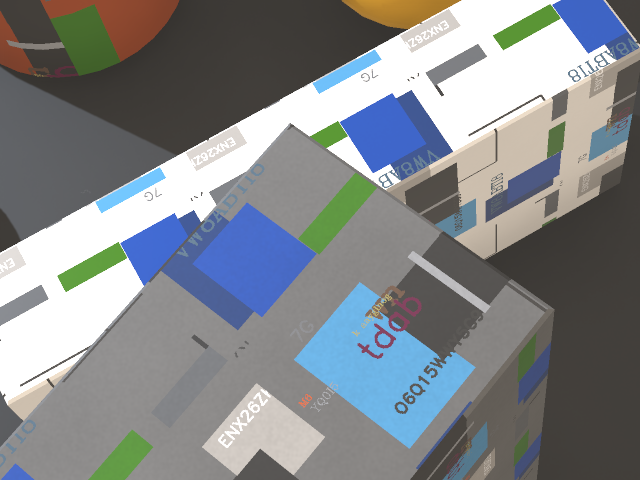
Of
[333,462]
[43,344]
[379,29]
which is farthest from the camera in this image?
[379,29]

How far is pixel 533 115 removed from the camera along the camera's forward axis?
0.407m

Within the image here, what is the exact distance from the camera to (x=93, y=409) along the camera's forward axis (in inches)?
10.37

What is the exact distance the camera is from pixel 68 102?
519 mm

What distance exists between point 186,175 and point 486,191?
0.087 m

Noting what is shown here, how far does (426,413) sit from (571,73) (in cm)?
17.4

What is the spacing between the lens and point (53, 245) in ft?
1.325

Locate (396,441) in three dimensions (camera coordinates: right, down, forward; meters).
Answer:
(0.013, 0.033, 0.256)

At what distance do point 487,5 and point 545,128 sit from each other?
37mm

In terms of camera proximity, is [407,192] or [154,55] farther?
[154,55]

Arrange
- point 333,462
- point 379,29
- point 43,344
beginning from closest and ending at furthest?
point 333,462
point 43,344
point 379,29

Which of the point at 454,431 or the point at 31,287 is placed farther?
the point at 31,287

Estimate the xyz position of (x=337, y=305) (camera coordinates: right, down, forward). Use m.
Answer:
(0.003, 0.011, 0.266)

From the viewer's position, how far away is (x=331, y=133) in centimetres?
40.8

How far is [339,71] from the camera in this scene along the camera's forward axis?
41.5 centimetres

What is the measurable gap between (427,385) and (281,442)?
2.6 centimetres

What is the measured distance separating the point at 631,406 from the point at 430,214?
9.0cm

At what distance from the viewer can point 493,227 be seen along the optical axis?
1.514 ft

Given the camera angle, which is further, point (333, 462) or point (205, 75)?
point (205, 75)

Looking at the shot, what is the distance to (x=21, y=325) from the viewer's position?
1.299 ft

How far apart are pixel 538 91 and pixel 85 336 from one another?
13.4cm

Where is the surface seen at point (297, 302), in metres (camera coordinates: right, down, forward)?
(-0.004, 0.011, 0.267)

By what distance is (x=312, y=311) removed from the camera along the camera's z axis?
266 millimetres
